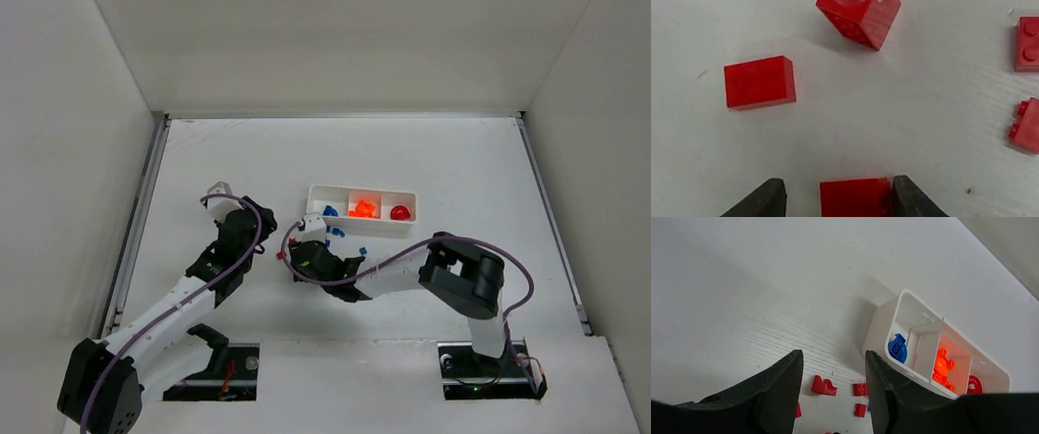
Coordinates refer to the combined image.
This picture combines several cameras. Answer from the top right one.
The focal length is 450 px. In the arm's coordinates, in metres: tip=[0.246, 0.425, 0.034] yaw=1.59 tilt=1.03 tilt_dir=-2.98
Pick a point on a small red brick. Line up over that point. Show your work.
Small red brick: pixel (855, 203)
Where the gripper would land: (838, 186)
Offset right in the picture ≈ 0.007 m
Offset up in the picture ≈ -0.006 m
Picture right, in the arm's axes = (cos(yaw), sin(yaw)) = (cos(1.59), sin(1.59)) = (-0.019, 1.000)
Picture up, in the arm's axes = (-sin(yaw), cos(yaw)) = (-1.000, -0.019)
Move = offset right × picture right + offset up × picture up = 0.007 × (-0.019, 1.000) + (-0.006) × (-1.000, -0.019) = (0.006, 0.007) m
Target = tip + move = (0.246, 0.425) + (0.006, 0.007) = (0.252, 0.432) m
Distance to move = √(0.006² + 0.007²) = 0.009 m
Lined up to begin with (within 0.02 m)? 0.009 < 0.02, so yes
